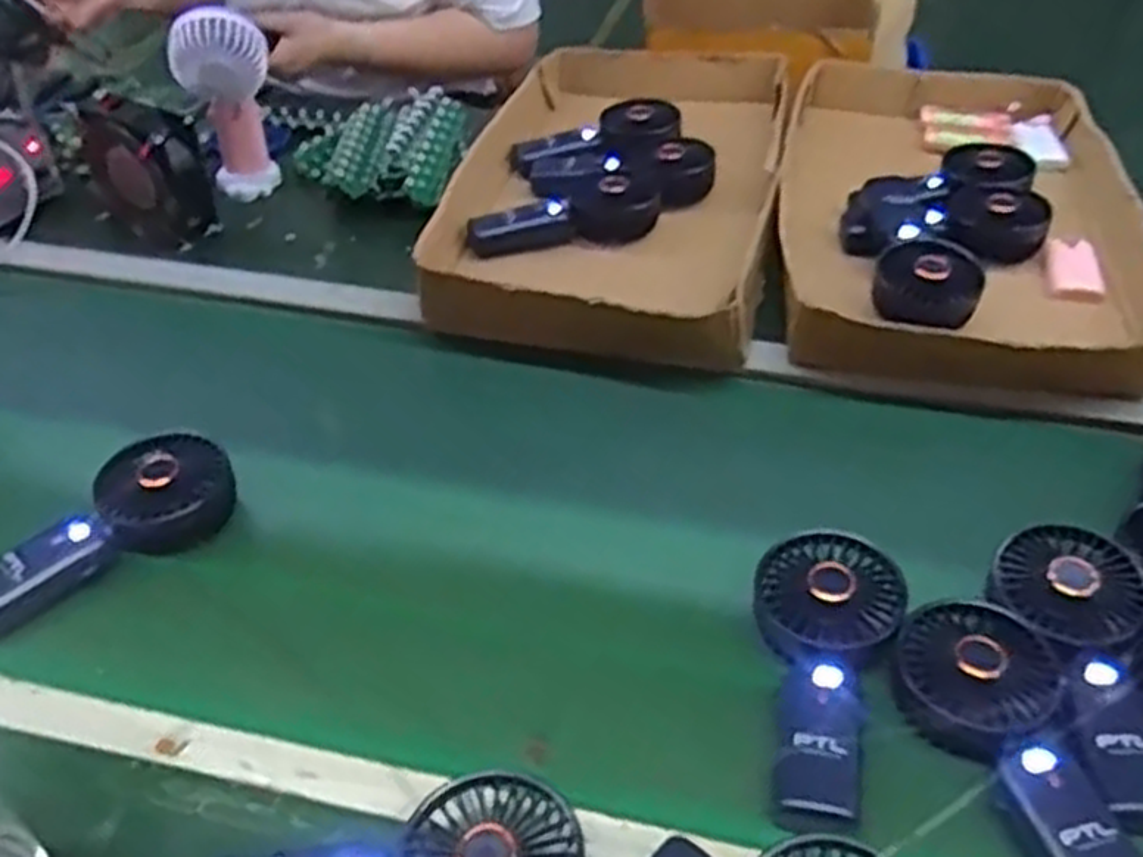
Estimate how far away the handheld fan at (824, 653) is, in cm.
59.3
